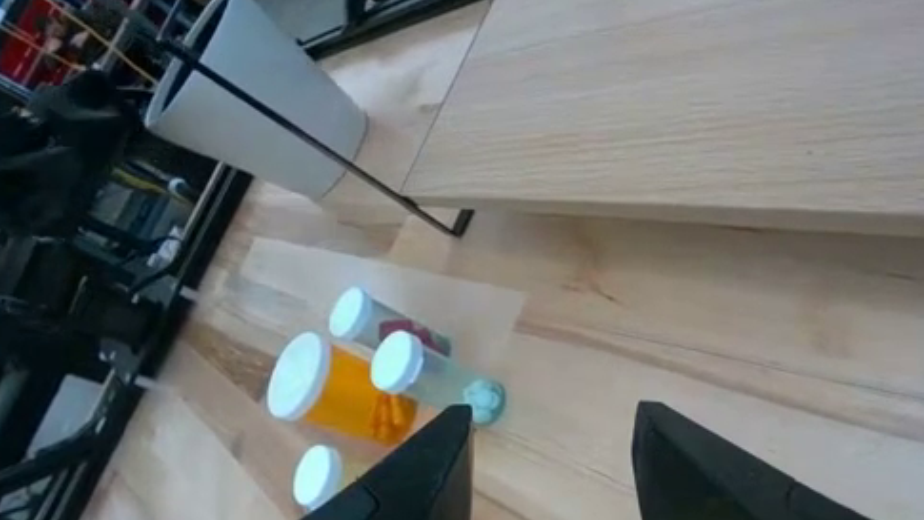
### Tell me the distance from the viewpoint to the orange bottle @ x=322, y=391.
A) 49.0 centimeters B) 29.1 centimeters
B

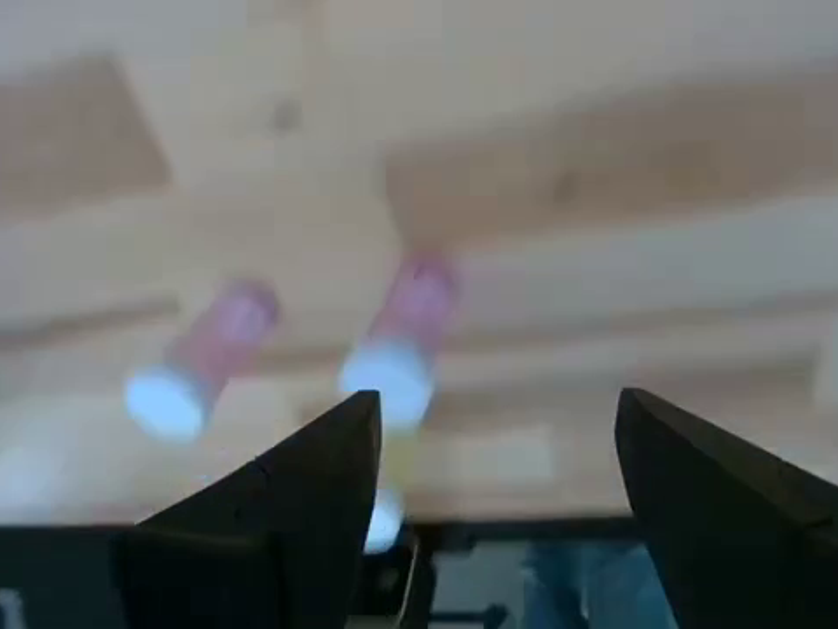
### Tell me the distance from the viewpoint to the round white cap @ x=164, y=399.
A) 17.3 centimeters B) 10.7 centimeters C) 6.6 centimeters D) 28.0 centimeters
A

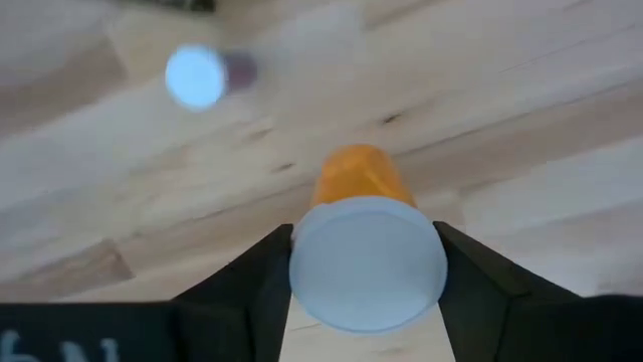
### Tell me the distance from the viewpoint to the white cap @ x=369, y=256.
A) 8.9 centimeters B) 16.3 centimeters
A

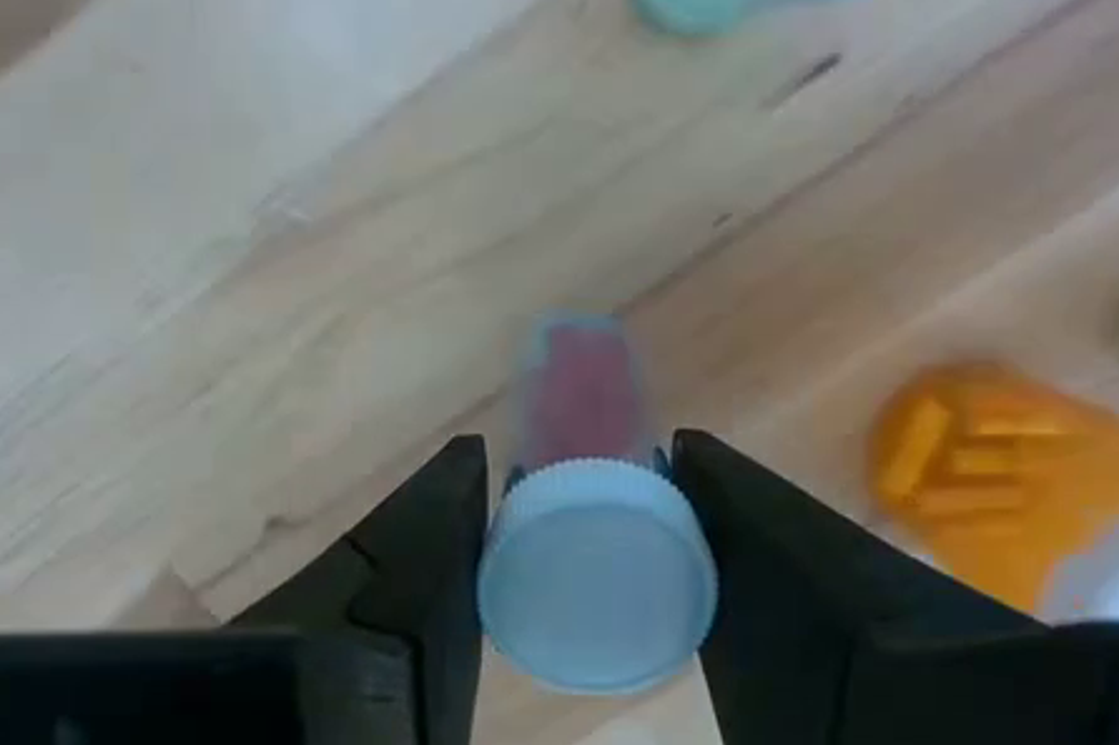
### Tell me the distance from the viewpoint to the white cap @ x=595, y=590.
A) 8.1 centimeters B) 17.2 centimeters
A

